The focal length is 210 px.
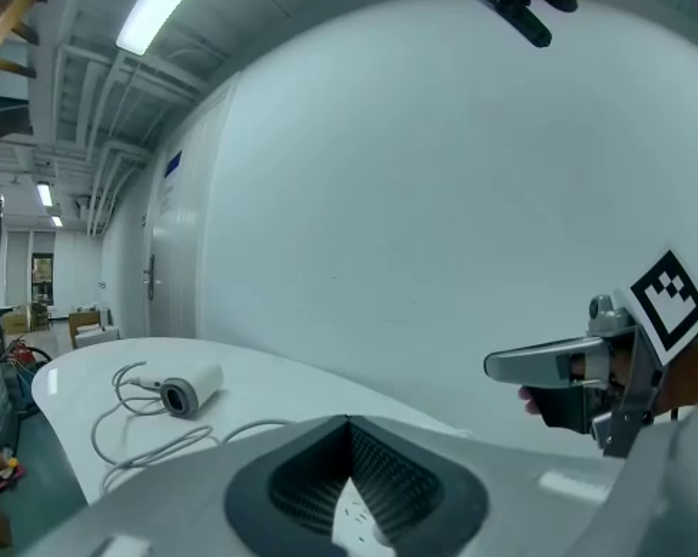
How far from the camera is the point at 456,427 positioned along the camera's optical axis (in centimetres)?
37.2

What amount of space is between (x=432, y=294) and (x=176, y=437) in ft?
1.681

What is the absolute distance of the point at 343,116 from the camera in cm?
55.3

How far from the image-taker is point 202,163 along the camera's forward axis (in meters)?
0.906

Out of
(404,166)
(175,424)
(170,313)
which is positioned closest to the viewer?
(175,424)

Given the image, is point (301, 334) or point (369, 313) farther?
point (301, 334)

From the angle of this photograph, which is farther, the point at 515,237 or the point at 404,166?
the point at 404,166

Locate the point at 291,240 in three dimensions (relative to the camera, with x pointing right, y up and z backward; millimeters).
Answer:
(-164, 110, -605)

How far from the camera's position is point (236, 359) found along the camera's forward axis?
534 millimetres

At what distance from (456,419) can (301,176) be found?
739mm

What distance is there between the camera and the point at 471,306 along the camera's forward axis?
15.50 inches

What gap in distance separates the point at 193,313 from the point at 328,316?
0.731m

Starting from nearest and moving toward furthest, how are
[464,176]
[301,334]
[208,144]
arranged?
[464,176], [301,334], [208,144]

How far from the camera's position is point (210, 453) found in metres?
0.054

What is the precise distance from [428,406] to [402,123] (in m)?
0.666

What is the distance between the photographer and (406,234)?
463 mm

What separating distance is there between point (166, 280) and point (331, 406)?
126.4cm

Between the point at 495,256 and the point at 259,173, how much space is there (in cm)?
73.6

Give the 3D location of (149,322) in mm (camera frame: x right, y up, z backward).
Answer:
(-1479, -276, -1234)

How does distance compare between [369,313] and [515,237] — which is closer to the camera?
[515,237]

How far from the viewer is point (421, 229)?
0.449 m

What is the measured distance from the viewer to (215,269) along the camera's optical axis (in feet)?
2.555

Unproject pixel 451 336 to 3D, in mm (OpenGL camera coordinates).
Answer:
(209, -114, -406)
